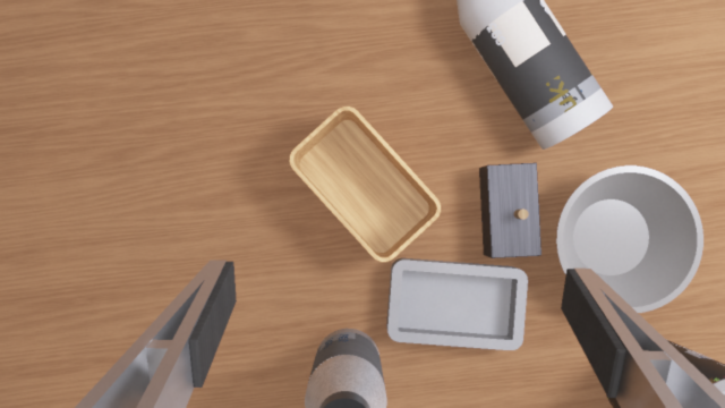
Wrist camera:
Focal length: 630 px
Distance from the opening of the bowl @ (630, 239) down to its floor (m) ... 0.032
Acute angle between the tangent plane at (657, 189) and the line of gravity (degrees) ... 29
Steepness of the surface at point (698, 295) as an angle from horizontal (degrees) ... 0
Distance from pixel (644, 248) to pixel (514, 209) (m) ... 0.108
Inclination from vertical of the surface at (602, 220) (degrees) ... 90
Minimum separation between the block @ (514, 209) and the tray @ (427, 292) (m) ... 0.007
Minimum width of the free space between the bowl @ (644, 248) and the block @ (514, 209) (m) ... 0.012
